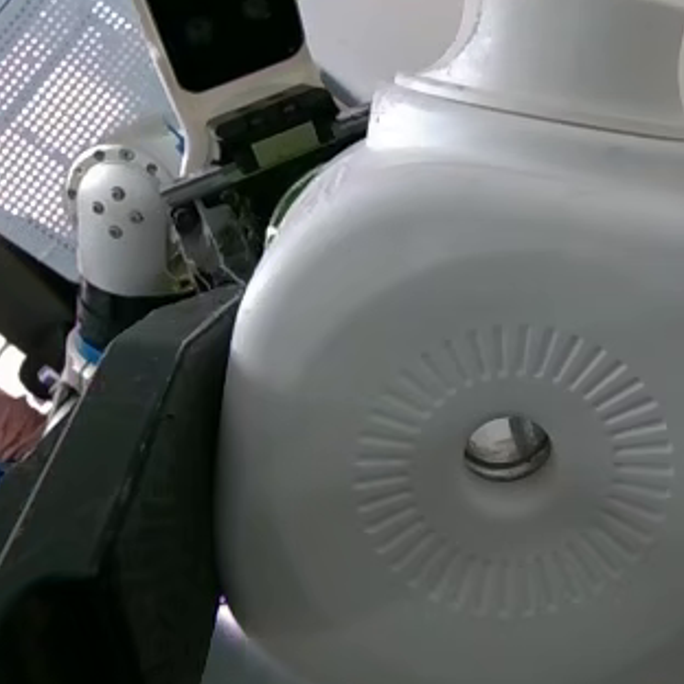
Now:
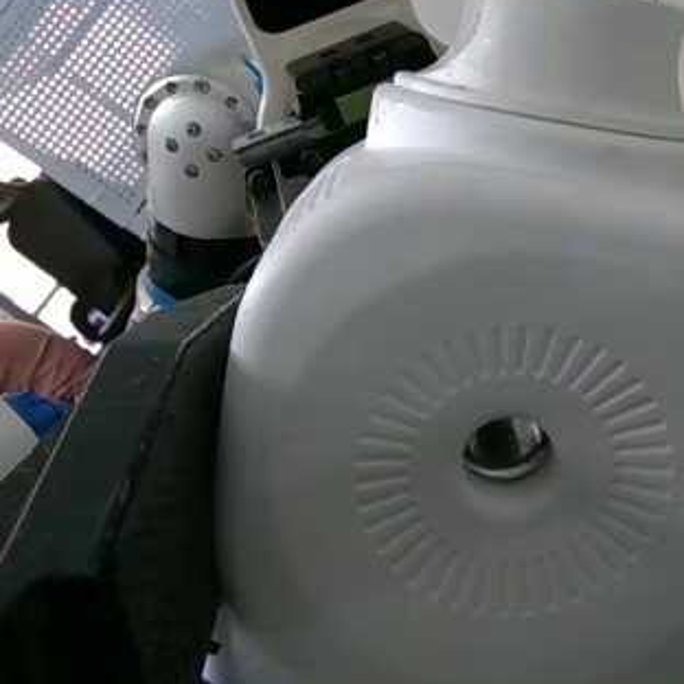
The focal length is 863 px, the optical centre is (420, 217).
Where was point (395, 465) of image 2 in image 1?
moved
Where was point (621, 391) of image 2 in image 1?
moved
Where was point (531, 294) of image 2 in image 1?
moved
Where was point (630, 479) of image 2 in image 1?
moved
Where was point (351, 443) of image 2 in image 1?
moved
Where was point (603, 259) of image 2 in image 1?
moved
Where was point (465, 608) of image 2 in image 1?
moved
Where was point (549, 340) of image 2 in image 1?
moved
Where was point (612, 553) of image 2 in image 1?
moved
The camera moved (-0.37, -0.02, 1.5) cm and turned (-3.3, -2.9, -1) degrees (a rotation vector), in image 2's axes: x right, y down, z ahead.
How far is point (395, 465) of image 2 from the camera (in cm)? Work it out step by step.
Match in image 1: it moved, so can't triangulate
Estimated depth: about 7.9 cm
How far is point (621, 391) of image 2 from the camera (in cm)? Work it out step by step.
Match in image 1: it moved, so can't triangulate
Estimated depth: about 7.8 cm
